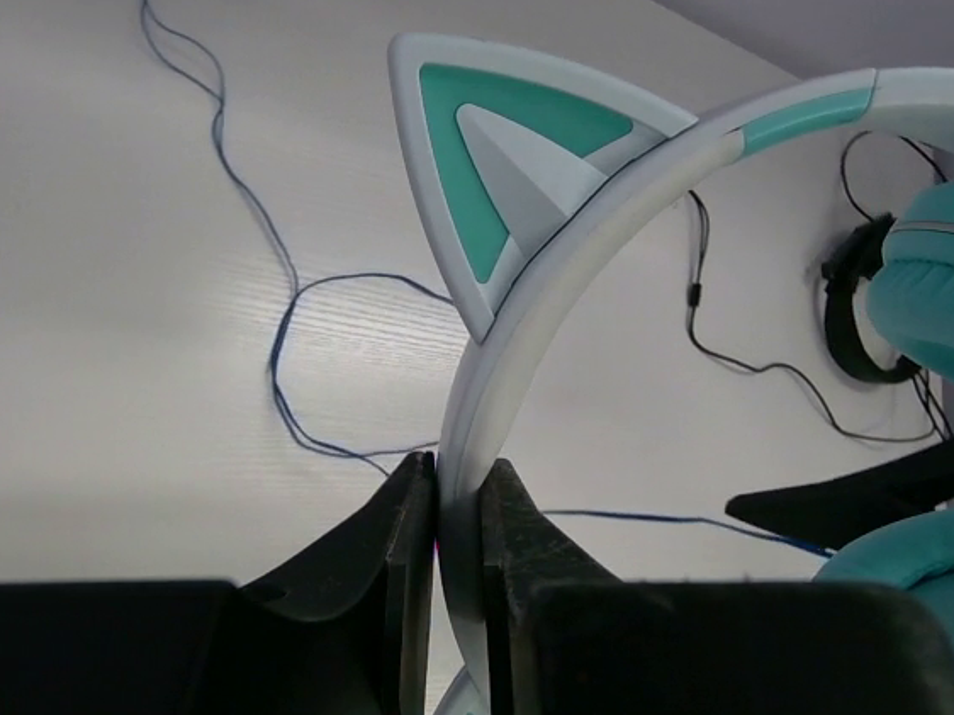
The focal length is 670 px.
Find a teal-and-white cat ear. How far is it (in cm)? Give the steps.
Position in the image: (511, 131)
Edges: (394, 42), (571, 215)
Size in pixels = √((571 - 394)² + (215 - 42)²) = 248 px
Real size ≈ 4.1 cm
Distance = focal length · real size / size in pixels = 670 · 4.1 / 248 = 11.1 cm
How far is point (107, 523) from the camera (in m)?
0.360
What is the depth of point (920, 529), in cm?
17.8
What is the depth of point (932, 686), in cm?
3.1
